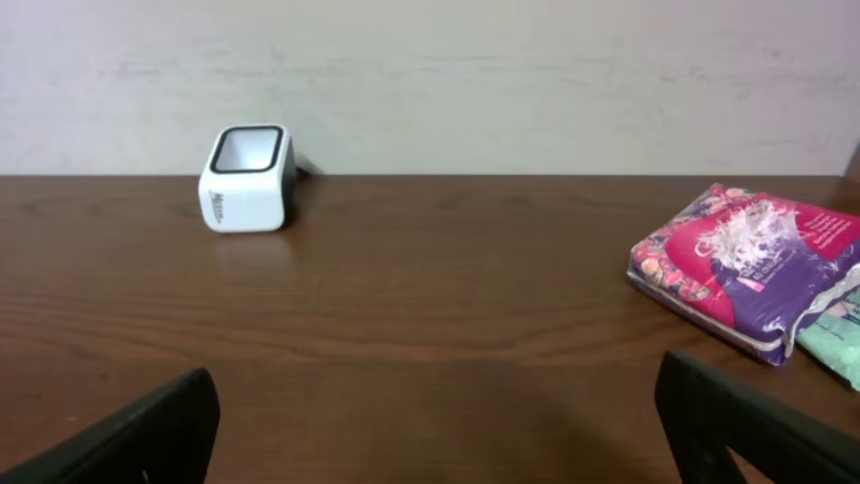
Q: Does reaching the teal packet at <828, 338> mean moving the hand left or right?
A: right
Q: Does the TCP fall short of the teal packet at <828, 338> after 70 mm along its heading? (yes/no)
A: yes
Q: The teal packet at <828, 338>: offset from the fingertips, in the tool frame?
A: right by 282 mm, then down by 118 mm, then forward by 179 mm
